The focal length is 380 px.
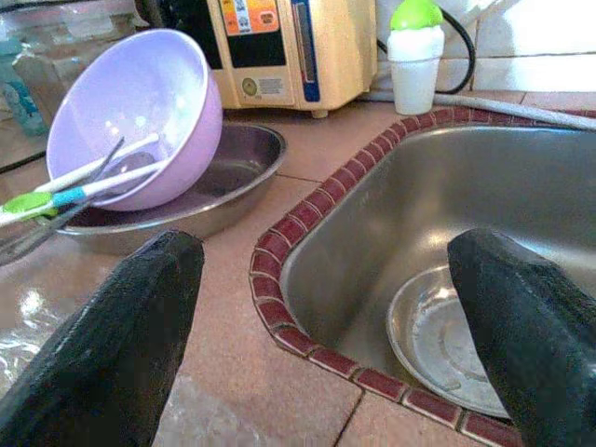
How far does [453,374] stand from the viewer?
30.8 centimetres

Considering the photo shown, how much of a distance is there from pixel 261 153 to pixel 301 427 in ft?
0.741

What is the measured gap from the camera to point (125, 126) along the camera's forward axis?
0.316m

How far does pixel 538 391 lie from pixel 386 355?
0.900ft

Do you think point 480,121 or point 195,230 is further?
point 480,121

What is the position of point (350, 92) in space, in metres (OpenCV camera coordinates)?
(0.056, -0.130, 0.388)

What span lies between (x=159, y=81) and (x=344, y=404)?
0.919 ft

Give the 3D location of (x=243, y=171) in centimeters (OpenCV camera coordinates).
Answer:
(-4.4, -3.9, 31.3)

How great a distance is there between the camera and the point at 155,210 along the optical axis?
271mm

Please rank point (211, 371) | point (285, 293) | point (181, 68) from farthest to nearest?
1. point (181, 68)
2. point (285, 293)
3. point (211, 371)

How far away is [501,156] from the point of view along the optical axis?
36.5 centimetres

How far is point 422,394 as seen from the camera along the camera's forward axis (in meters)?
0.133

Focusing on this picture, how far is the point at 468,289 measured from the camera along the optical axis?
0.089 m

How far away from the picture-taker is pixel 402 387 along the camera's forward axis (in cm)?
13.6

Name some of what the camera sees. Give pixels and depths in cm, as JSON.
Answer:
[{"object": "small round steel plate", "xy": [438, 340], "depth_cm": 32.7}]

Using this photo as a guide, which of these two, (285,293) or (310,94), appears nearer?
(285,293)

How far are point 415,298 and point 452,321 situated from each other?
0.121 ft

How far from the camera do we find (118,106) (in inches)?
12.33
